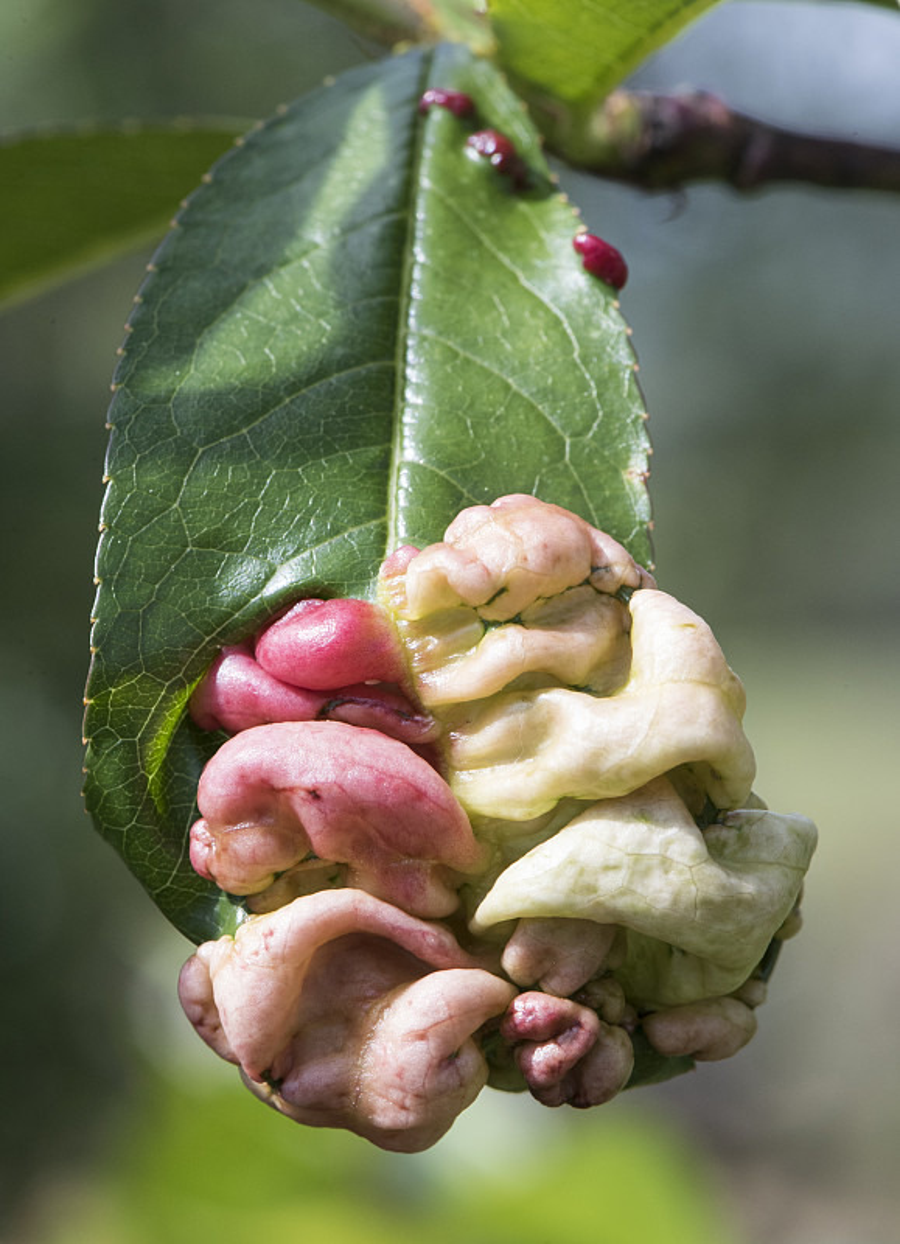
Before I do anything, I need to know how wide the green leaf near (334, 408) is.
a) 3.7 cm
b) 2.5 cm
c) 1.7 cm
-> a
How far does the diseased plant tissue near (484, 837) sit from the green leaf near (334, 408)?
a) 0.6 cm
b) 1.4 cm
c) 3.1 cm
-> c
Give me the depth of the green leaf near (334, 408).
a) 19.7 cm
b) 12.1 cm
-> b
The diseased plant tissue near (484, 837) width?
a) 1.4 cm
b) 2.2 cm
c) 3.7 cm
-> c
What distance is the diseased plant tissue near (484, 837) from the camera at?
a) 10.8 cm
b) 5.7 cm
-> a
